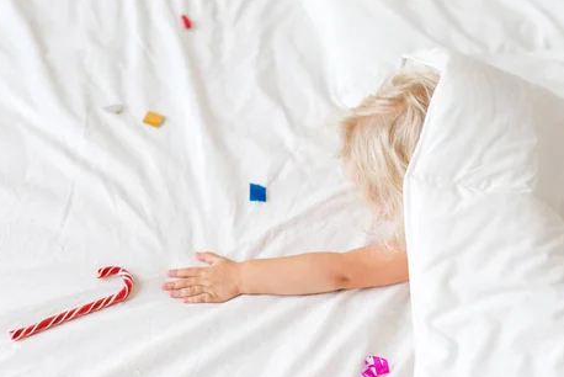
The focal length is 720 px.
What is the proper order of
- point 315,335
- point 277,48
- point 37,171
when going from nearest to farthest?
1. point 315,335
2. point 37,171
3. point 277,48

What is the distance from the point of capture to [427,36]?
4.39 ft

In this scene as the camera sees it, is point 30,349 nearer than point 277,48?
Yes

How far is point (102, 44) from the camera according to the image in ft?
4.46

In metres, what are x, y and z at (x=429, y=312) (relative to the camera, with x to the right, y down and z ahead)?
(0.18, 0.15, 0.86)

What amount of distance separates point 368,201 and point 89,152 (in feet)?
1.54

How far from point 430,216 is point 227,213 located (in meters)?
0.36

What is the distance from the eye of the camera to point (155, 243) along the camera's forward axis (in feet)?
3.60

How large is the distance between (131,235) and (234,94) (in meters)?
0.35

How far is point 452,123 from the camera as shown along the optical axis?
3.12 feet

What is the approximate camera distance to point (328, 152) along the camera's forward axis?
1.22 metres

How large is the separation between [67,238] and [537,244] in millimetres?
671

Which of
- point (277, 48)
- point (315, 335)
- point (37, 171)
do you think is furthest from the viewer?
point (277, 48)

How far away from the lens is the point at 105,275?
1.04 m

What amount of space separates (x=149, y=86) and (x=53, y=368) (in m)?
0.56

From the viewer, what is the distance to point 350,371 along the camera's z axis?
947mm

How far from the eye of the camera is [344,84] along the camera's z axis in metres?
1.30

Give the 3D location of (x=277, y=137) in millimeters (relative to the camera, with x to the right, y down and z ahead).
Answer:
(-7, -89, 1248)

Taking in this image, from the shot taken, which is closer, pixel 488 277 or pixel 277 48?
pixel 488 277

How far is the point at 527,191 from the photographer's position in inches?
36.7

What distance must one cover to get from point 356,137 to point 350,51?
28cm

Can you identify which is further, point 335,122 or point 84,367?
point 335,122

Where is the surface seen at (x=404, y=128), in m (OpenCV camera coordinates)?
(0.18, -0.09, 1.05)
